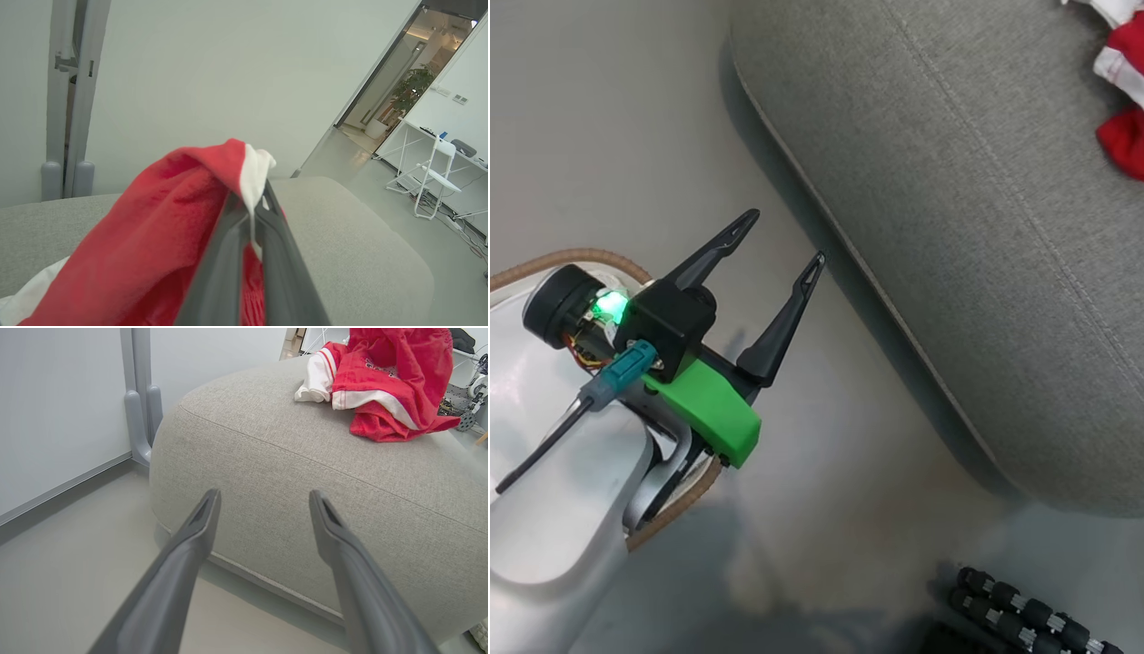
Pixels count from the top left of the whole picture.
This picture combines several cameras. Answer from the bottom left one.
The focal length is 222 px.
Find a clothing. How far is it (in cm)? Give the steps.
Pixel: (389, 382)
Opposite edges: (301, 385), (447, 385)
Apparent size = 447 − 301 = 146 px
True size ≈ 18.8 cm
Depth = focal length × true size ÷ apparent size = 222 × 18.8 ÷ 146 = 28.6 cm
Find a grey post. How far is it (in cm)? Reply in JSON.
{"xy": [137, 419], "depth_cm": 53.8}
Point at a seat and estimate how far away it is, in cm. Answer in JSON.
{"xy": [330, 478], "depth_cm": 25.8}
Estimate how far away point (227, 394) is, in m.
0.317
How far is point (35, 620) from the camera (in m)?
0.324
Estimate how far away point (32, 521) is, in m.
0.443
